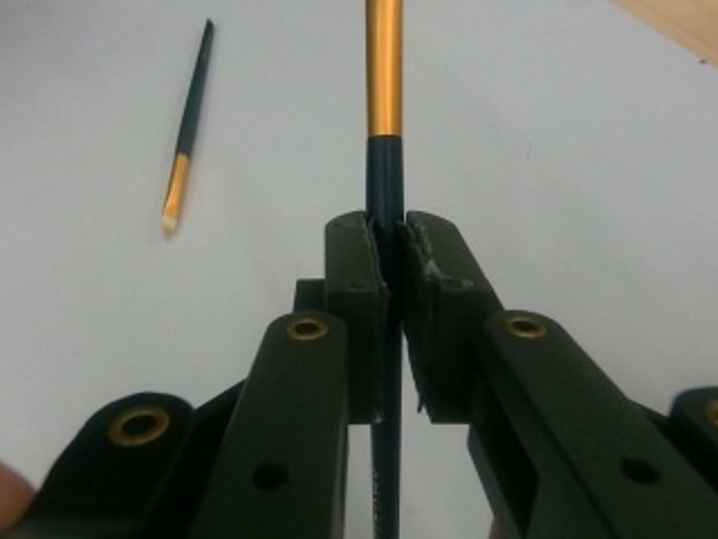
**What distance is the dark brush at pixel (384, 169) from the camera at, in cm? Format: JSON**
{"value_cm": 9.5}

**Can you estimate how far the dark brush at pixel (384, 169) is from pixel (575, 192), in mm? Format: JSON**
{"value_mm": 164}

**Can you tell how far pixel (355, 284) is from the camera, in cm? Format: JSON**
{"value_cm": 7.8}

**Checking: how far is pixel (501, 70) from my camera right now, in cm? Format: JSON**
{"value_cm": 26.8}

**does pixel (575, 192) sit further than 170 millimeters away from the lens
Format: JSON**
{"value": true}

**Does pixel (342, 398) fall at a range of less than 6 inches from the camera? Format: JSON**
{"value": true}

